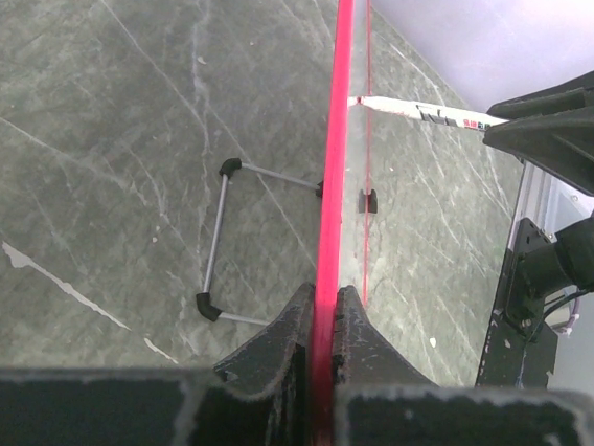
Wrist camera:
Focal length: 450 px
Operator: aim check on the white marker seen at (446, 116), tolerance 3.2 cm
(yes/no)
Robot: no
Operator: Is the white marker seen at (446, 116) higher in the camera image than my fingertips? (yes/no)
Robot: yes
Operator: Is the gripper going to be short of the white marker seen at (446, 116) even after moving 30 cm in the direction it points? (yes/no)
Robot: no
